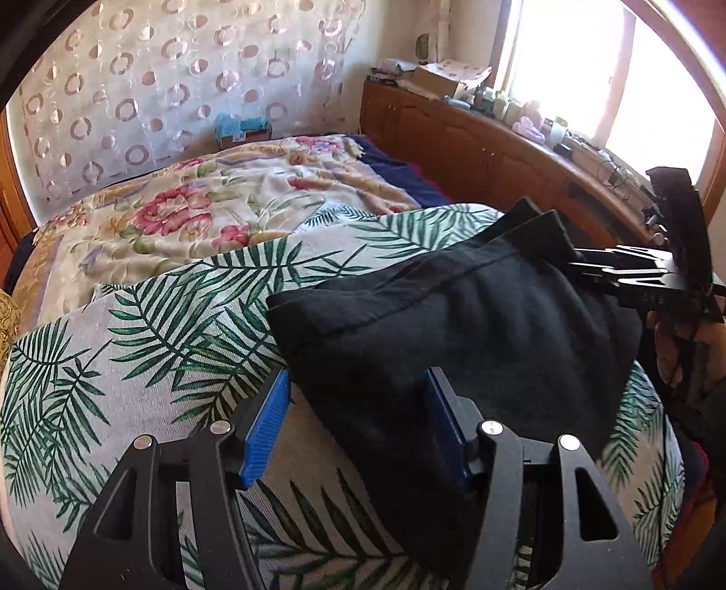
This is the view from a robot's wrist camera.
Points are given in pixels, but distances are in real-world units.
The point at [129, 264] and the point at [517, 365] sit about 72.2 cm from each other.
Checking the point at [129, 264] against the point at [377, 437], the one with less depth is the point at [377, 437].
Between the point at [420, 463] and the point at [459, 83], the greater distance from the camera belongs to the point at [459, 83].
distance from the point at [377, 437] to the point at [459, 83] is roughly 158.3 cm
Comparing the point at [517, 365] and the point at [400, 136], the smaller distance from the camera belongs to the point at [517, 365].
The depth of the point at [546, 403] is 11.5 cm.
